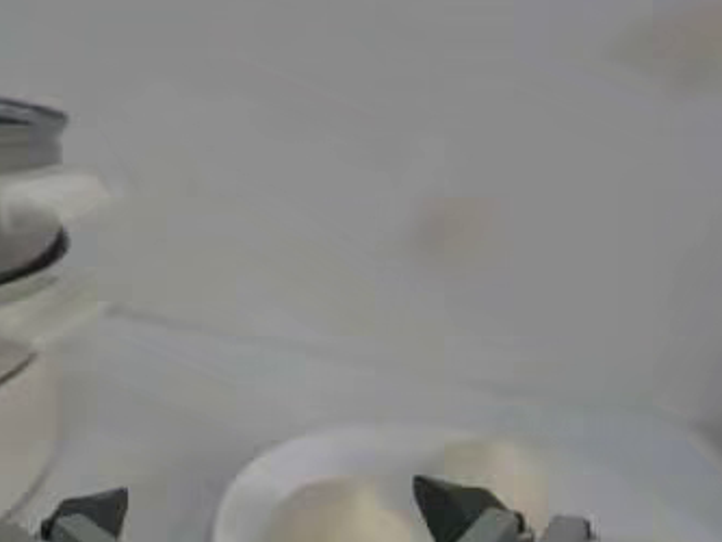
Q: distance from camera to the spot at [551, 423]?
A: 0.680 m.
Q: distance from camera to the plate seen at [259, 495]?
A: 0.438 m.
Q: distance from camera to the spot at [588, 35]?
A: 0.631 m.
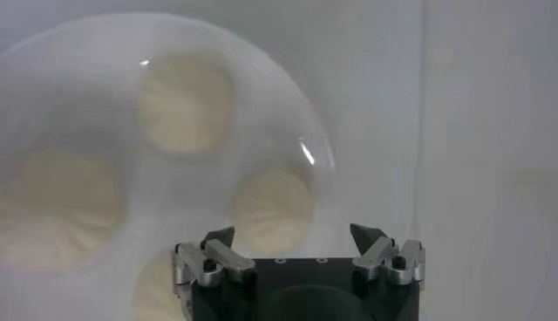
Q: distance from camera to the baozi seen at [270, 209]?
A: 0.294 m.
Q: distance from camera to the spot at [366, 164]?
A: 0.360 m.
Q: distance from camera to the spot at [18, 79]?
A: 0.189 m.
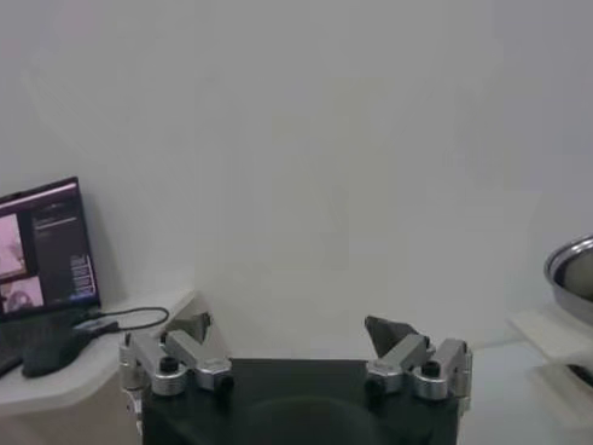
Q: distance from camera to the spot at [76, 34]?
A: 0.705 m.
Q: distance from camera to the spot at [286, 276]?
A: 0.715 m.
Q: distance from camera to the laptop seen at [12, 255]?
A: 0.740 m.
